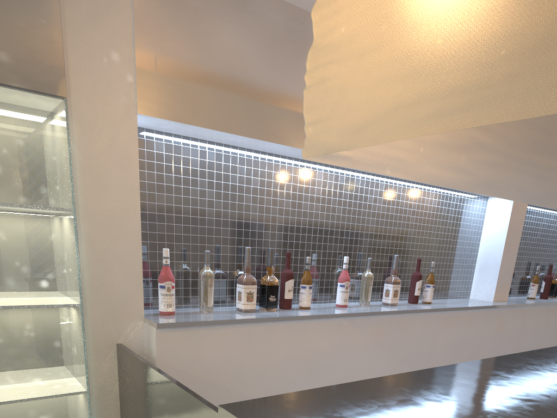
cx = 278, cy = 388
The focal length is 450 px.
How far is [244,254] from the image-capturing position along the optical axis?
1.45 metres

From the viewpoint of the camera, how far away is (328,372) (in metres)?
1.53

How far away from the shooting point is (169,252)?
1304mm

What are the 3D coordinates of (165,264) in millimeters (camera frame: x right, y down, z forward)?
(-307, -336, 1210)

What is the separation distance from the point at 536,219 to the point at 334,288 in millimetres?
1456

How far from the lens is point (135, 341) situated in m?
1.19

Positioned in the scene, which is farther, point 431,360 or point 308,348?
point 431,360

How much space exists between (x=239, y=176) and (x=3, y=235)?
0.70m

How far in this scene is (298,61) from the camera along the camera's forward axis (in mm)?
1227

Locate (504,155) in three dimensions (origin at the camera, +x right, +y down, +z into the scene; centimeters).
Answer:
(47, -49, 94)

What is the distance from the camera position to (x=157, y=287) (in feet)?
4.30

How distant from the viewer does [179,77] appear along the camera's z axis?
41.9 inches

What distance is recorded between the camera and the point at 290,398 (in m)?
0.79

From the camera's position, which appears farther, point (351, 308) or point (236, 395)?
point (351, 308)

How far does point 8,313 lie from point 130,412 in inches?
13.8

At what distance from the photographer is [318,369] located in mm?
1496

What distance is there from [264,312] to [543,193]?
78 centimetres

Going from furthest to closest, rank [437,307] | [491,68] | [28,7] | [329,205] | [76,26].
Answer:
[437,307]
[329,205]
[76,26]
[28,7]
[491,68]

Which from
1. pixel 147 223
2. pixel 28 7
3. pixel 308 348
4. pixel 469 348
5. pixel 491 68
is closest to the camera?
pixel 491 68

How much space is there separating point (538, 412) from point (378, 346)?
876 millimetres

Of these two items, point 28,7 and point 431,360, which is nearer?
point 28,7

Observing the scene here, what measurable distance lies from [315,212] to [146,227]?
0.61m

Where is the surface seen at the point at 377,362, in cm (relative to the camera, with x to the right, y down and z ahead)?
(37, -10, 166)
